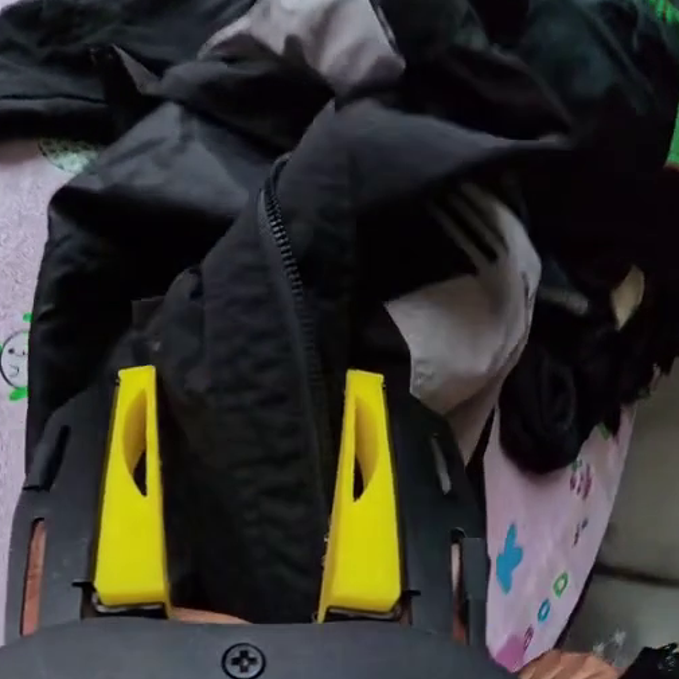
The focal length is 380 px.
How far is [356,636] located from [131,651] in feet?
0.11

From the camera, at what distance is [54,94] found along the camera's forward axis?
23.4 cm

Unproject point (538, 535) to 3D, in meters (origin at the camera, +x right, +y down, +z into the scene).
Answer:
(0.331, 0.288, 0.517)

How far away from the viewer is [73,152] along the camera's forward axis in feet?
0.87

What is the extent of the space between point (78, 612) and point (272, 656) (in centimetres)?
3.5

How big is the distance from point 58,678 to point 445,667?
60 millimetres

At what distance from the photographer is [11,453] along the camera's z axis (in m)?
0.18

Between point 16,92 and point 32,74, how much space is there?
3.0 cm

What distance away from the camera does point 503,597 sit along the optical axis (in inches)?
17.17

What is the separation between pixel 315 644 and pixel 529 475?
23.13 inches

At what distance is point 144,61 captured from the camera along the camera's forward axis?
0.891 feet

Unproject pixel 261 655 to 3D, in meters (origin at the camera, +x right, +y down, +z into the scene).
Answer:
(-0.008, 0.046, 0.043)

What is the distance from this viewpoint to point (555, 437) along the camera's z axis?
46.2 cm

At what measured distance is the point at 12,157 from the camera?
230mm

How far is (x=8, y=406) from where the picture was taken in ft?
0.62

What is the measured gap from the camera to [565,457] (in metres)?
0.49

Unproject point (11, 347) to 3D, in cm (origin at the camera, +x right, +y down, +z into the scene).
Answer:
(-23.1, 0.0, 20.1)
